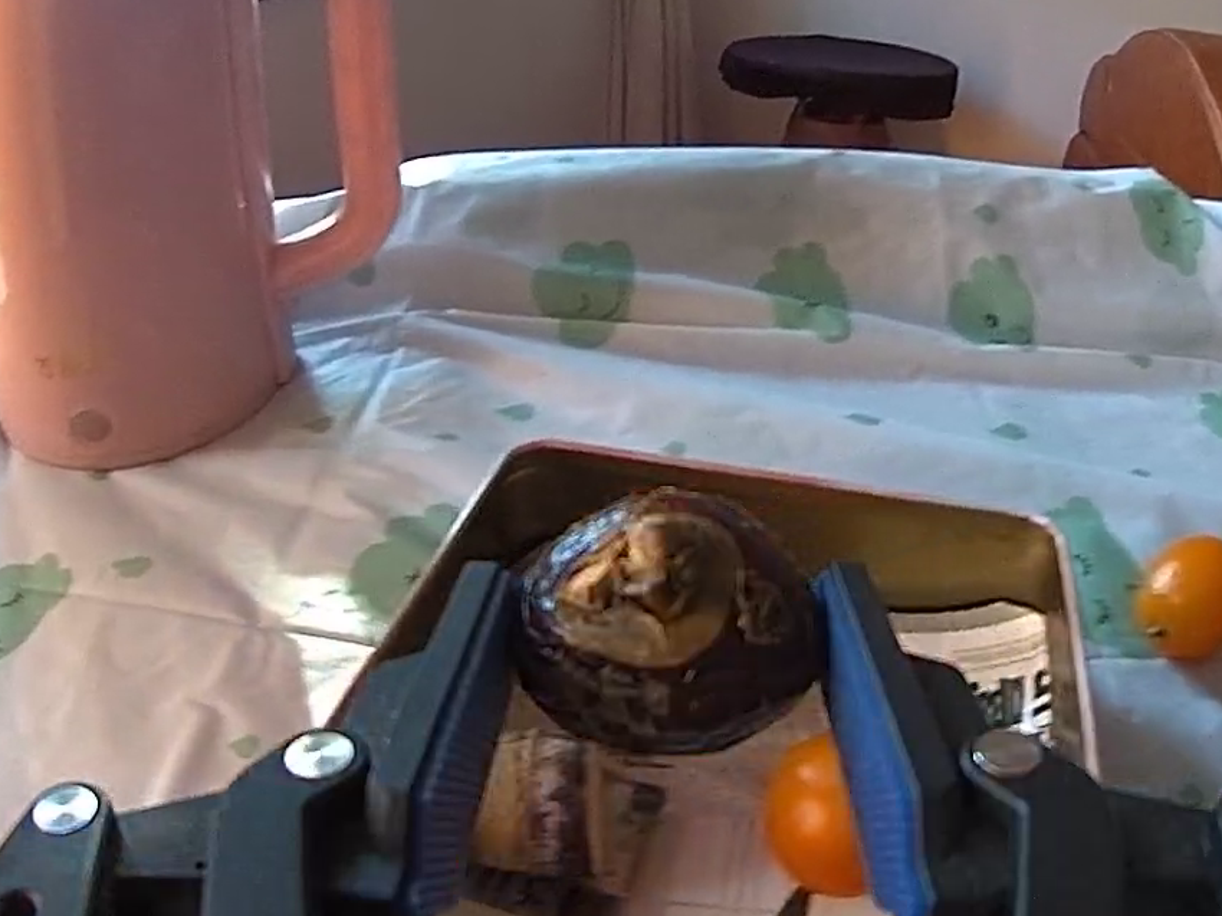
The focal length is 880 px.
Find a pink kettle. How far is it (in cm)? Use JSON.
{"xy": [132, 281], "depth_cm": 27.2}
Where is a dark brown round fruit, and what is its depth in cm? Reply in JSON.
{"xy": [669, 624], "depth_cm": 10.0}
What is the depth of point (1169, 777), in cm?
18.1
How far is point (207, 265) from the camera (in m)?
0.29
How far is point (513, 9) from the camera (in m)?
1.81
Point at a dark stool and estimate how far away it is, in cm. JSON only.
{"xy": [844, 85], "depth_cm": 191.7}
